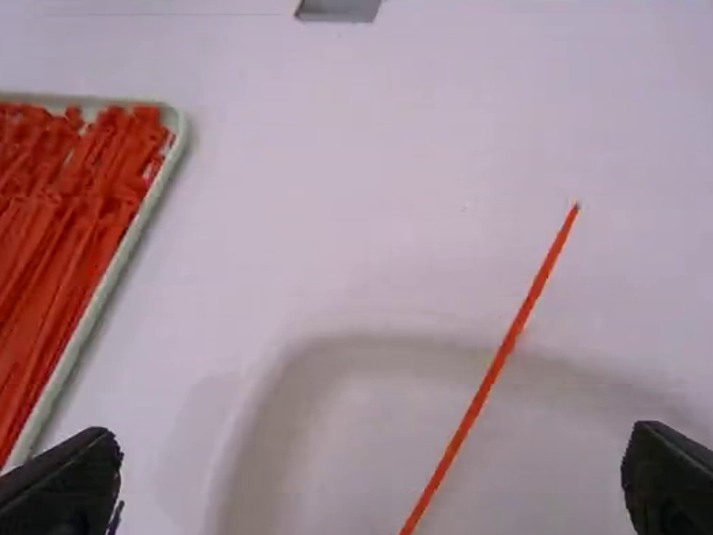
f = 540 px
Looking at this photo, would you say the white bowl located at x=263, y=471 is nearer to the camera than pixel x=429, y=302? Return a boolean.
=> True
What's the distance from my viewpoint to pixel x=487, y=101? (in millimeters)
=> Approximately 319 millimeters.
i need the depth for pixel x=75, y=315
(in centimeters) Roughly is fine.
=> About 30 centimeters.
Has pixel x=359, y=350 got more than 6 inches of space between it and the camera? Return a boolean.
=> True
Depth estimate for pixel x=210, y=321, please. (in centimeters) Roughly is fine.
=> Approximately 29 centimeters.
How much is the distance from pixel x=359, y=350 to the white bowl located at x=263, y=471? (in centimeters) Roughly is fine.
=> My estimate is 7 centimeters.
